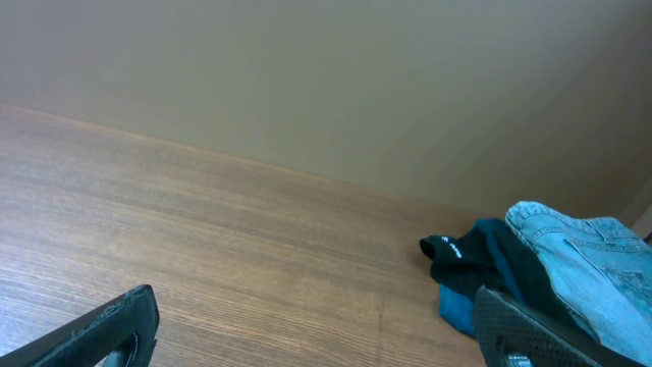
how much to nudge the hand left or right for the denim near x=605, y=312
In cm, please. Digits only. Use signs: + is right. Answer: 25.4
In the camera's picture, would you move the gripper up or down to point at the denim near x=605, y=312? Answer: down
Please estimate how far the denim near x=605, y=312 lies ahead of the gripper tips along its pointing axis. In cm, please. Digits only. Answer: 15.0
